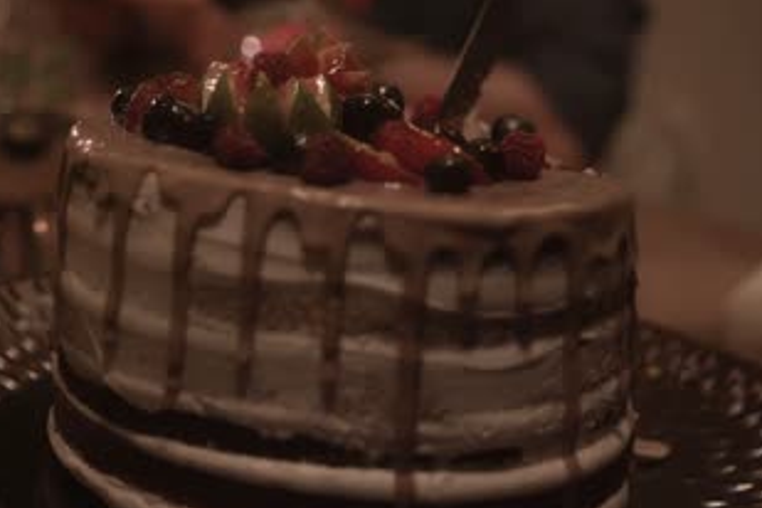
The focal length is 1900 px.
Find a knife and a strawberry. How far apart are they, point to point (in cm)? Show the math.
Knife: at (487, 35), depth: about 67.3 cm
Strawberry: at (410, 144), depth: about 57.8 cm
Difference in the image plane: about 5.0 cm
Depth difference = 67.3 - 57.8 = 9.5 cm
Distance = sqrt(difference in the image plane^2 + depth difference^2) = sqrt(5.0^2 + 9.5^2) = 10.7 cm
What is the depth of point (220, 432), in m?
0.553
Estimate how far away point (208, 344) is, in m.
0.551
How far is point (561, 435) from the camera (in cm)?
56.9
